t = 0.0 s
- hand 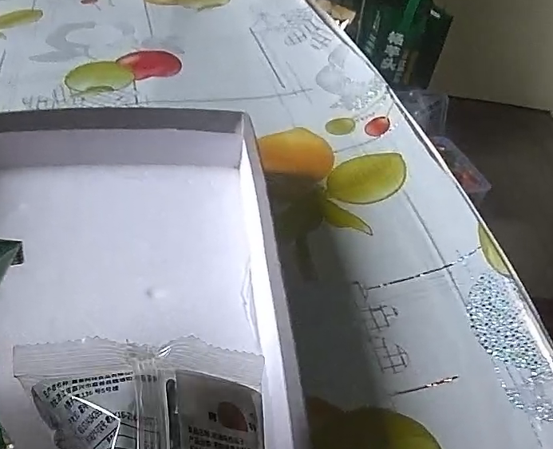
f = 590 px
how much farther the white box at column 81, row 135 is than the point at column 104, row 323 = 7.4 cm.
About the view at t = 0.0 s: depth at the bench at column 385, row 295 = 29.0 cm.
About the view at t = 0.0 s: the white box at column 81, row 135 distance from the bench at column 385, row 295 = 19.0 cm.
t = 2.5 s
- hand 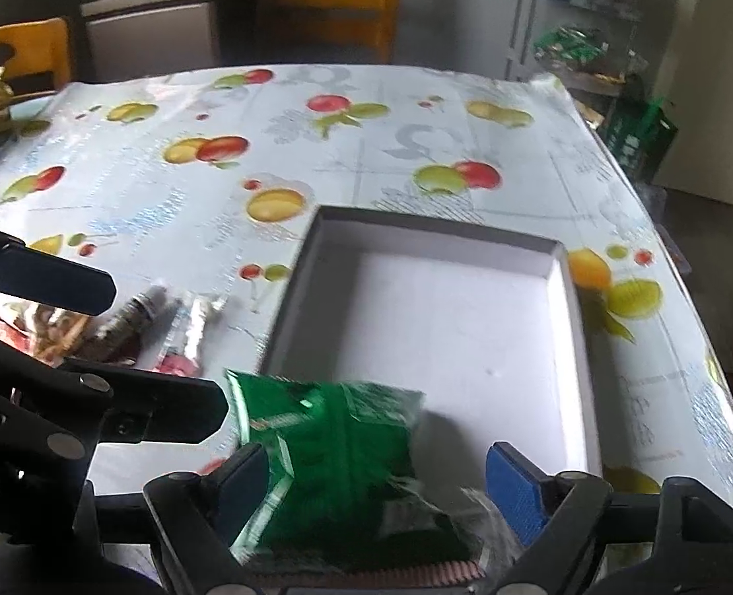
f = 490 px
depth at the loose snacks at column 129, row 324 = 33.2 cm.
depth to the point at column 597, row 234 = 42.5 cm.
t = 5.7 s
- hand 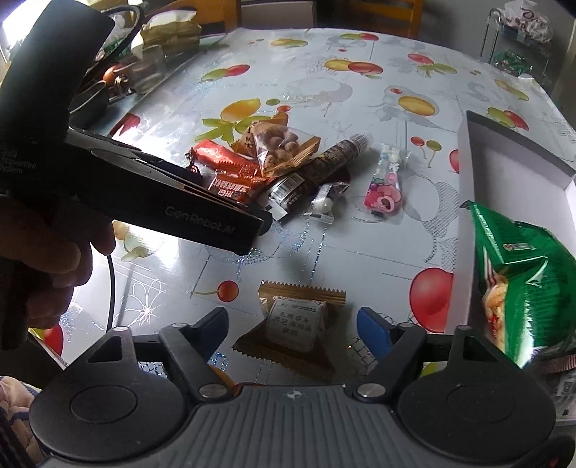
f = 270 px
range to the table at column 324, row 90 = 34.0 cm.
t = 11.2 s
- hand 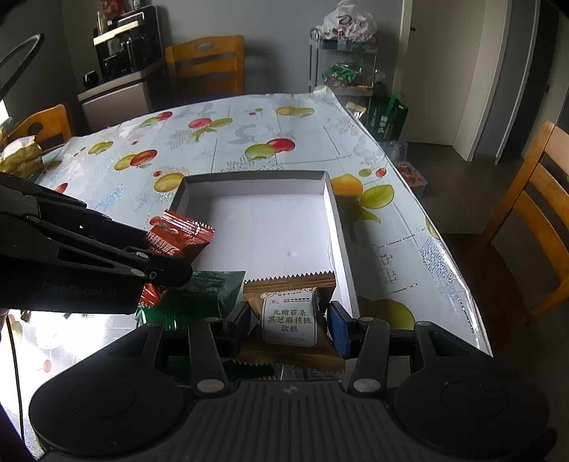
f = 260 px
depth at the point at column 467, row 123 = 173.1 cm.
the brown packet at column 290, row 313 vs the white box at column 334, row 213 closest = The brown packet.
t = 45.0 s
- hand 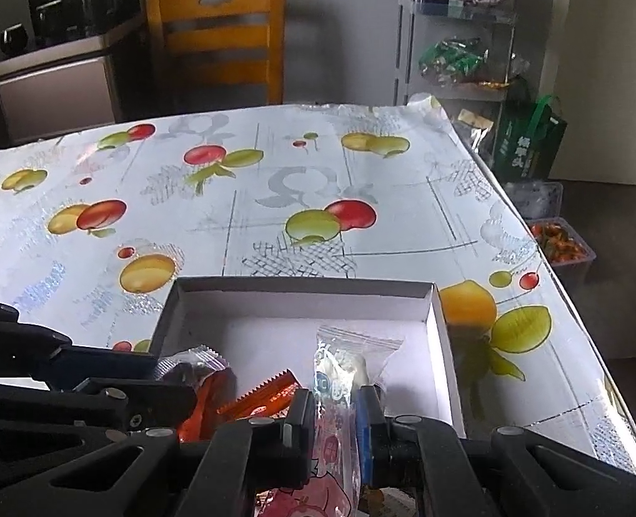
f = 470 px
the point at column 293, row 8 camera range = 134.6 cm.
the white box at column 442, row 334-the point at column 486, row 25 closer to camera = The white box at column 442, row 334.
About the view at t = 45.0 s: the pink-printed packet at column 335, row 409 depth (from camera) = 14.3 cm.
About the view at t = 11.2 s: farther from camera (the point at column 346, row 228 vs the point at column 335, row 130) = The point at column 335, row 130.
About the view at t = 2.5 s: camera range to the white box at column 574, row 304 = 32.2 cm.
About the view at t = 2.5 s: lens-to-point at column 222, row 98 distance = 63.3 cm.
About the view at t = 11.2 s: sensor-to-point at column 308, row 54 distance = 122.1 cm.
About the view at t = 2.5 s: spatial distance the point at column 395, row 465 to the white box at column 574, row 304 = 19.2 cm.
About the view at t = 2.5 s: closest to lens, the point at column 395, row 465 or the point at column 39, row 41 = The point at column 395, row 465.
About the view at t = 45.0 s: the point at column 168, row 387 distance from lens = 17.2 cm.
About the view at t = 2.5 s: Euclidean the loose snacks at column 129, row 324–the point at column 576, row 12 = 148.8 cm.
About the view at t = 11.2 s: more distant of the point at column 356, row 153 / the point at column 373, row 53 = The point at column 373, row 53.
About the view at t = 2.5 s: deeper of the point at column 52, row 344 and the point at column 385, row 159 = The point at column 385, row 159.
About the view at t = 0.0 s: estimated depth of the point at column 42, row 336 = 24.7 cm.
